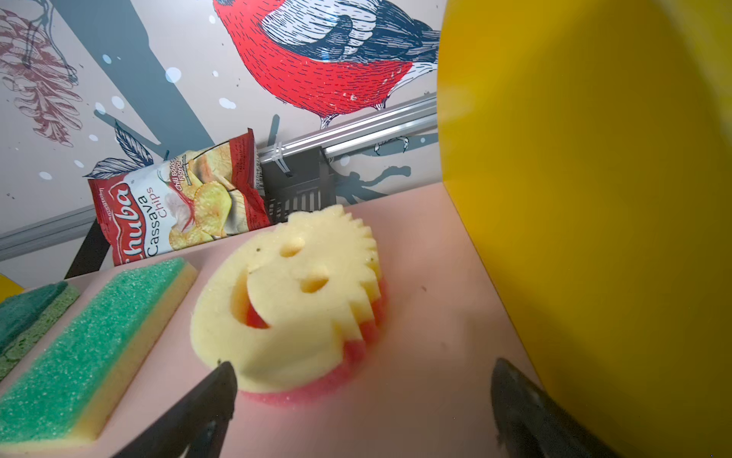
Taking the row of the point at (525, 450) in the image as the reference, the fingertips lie above it.
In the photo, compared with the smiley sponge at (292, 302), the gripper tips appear lower.
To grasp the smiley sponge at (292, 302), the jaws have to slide left.
